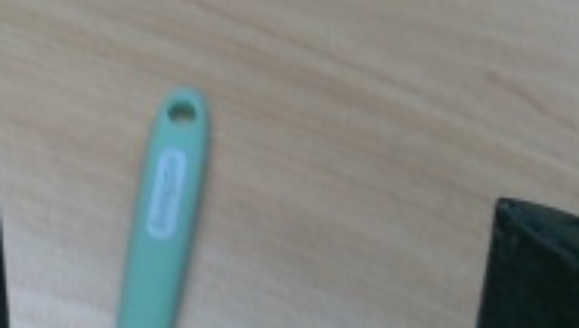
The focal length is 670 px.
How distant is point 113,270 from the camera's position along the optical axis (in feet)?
0.522

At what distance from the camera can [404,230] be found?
0.173 meters

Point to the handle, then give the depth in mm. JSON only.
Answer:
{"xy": [153, 320], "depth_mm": 151}

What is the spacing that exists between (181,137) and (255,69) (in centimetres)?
3.4

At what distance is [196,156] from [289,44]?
4.9 centimetres

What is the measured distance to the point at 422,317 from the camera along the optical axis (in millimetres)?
163

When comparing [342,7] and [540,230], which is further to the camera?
[342,7]

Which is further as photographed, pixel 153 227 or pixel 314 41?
pixel 314 41

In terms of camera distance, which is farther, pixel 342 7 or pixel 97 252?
pixel 342 7

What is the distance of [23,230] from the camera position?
16.1 centimetres

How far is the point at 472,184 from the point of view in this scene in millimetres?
182

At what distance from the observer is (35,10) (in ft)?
0.636

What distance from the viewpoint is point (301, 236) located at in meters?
0.169

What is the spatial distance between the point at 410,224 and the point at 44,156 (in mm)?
96

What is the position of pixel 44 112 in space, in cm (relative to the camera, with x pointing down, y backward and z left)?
(-1.4, -17.8, 6.7)

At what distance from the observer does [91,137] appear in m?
0.176

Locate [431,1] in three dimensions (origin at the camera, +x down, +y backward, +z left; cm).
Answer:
(-4.8, -21.0, -4.1)

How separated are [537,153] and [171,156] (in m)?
0.096
